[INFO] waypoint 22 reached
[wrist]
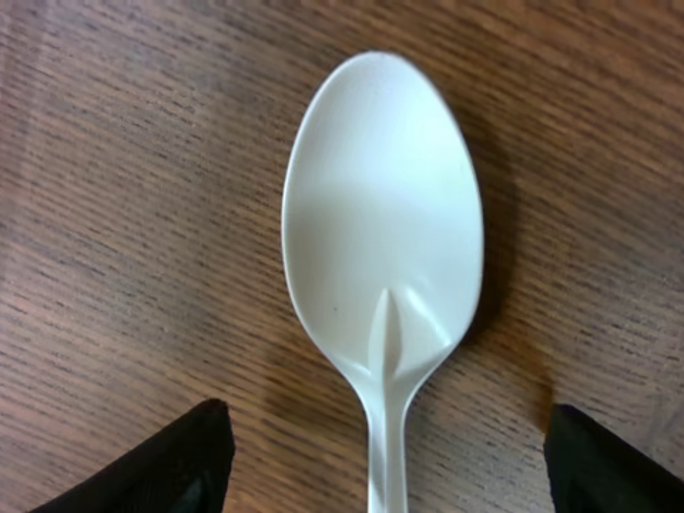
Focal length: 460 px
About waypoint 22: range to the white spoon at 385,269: 8 cm
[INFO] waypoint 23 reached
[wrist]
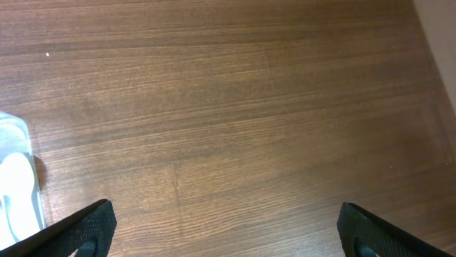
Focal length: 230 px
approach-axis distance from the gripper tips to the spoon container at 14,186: 14 cm
